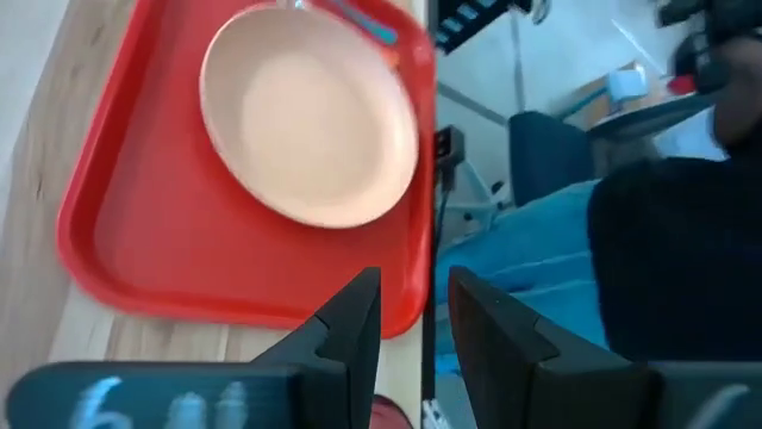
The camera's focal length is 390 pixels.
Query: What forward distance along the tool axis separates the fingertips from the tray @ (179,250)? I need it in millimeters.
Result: 207 mm
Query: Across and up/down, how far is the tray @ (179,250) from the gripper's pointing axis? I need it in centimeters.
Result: 18.9 cm left; 8.5 cm down
